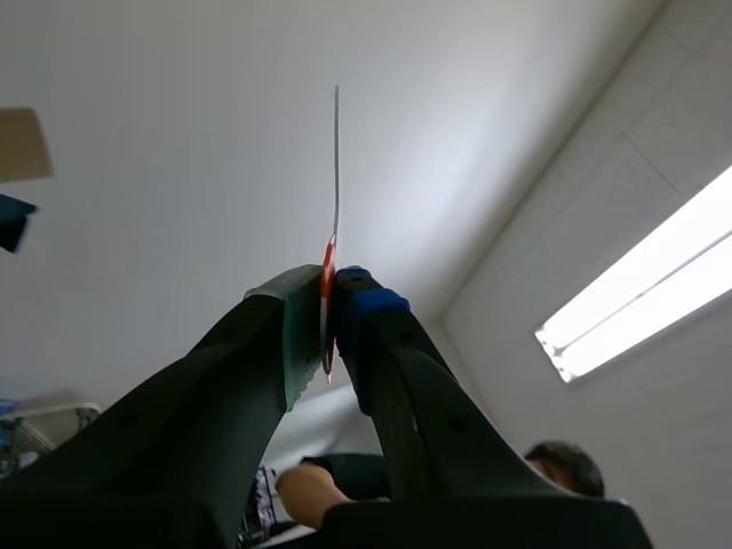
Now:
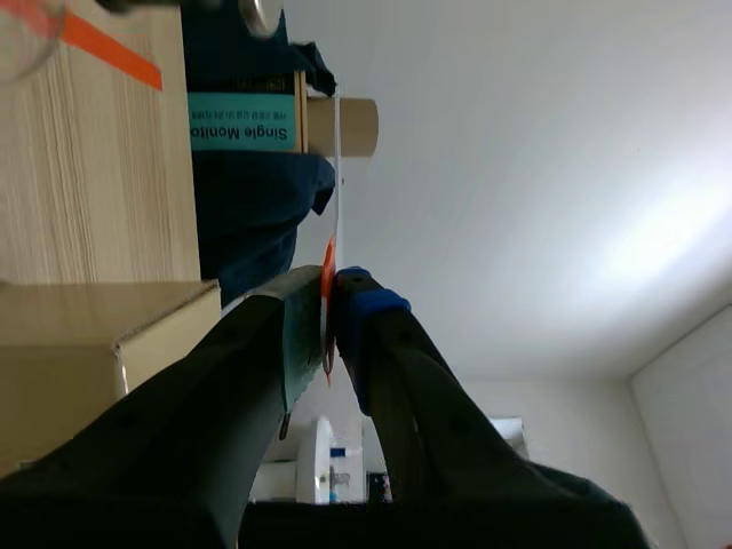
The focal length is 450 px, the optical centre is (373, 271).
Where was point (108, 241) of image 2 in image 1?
out of view
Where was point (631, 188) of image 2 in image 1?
[391, 155]
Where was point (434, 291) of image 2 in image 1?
[234, 287]
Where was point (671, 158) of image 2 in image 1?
[417, 123]
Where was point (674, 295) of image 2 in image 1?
[454, 242]
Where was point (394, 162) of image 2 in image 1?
[140, 164]
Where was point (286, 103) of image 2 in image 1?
out of view
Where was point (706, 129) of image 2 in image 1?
[437, 95]
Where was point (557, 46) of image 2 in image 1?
[280, 25]
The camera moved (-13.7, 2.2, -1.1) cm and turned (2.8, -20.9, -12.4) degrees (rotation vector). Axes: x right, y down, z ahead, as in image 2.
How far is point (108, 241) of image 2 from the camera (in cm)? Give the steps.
In image 1: out of view, so can't triangulate
Depth by eye ≈ 30.8 cm
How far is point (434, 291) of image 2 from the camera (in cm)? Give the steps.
In image 1: (234, 287)
Lens distortion: small
Corrected for the turn = (234, 287) rotated by (-2.8, 20.9, 12.4) degrees = (399, 296)
Shift in x = 399 − 434 = -35 px
Pixels from centre = 399 − 373 = 26 px
Depth = (focal length × move right − pixels from centre × move ahead) / shift = (450 × (-13.7) − 26 × (-1.1)) / (-35) = (-6165 − (-28.6)) / (-35) = -6136.4 / (-35) = 175.3 cm
